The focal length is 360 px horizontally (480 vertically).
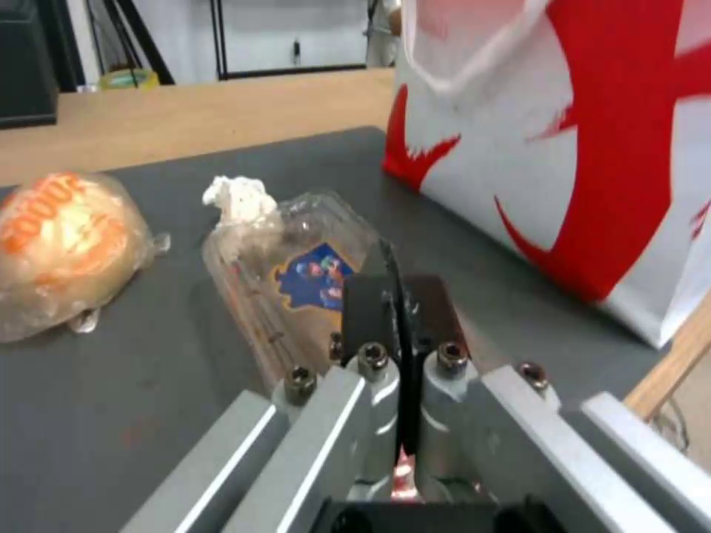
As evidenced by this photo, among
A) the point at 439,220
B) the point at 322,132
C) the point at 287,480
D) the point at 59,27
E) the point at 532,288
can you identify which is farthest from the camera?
the point at 59,27

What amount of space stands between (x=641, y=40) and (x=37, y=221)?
0.33m

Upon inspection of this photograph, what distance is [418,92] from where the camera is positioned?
1.048ft

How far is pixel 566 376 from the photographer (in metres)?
0.23

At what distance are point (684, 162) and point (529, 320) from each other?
110mm

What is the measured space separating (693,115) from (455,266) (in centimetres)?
15.6

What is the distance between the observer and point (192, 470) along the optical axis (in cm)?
6.8

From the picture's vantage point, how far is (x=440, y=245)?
1.035 feet

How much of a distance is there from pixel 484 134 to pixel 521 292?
0.312ft

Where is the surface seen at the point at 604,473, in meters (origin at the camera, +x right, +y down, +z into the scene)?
(0.044, 0.027, 0.062)

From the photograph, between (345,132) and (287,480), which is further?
(345,132)

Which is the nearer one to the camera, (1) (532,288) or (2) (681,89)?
(2) (681,89)

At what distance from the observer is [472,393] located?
86 millimetres

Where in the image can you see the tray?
(297,260)

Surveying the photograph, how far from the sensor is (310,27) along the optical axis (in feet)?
9.99

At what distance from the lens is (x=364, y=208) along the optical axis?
1.153ft

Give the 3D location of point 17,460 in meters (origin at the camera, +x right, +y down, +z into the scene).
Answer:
(-0.156, 0.067, 0.166)

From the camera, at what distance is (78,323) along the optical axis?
0.22 m
